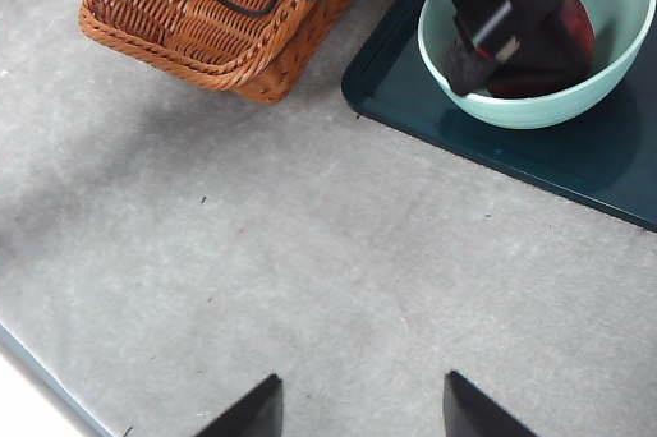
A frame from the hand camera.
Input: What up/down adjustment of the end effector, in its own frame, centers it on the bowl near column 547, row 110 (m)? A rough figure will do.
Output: up: 0.03
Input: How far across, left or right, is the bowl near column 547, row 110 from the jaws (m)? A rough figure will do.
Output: right: 0.09
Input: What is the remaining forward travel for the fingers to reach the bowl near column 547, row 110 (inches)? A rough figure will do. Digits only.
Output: 8
